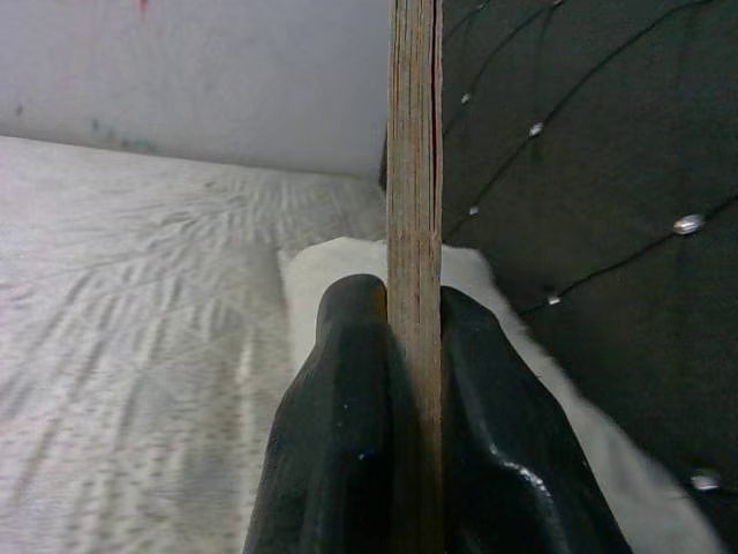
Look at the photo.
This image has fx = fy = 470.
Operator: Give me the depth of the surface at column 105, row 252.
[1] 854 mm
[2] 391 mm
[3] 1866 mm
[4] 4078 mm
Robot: 1
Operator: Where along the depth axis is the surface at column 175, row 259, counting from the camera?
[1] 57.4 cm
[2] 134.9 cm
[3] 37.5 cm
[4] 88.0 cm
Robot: 4
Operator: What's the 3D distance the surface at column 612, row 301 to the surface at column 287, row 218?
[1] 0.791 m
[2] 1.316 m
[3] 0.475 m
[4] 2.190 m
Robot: 1
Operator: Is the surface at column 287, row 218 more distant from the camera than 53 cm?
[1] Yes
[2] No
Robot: 1
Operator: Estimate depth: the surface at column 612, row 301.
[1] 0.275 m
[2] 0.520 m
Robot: 2
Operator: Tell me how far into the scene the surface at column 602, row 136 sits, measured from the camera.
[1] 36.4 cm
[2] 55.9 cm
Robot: 2
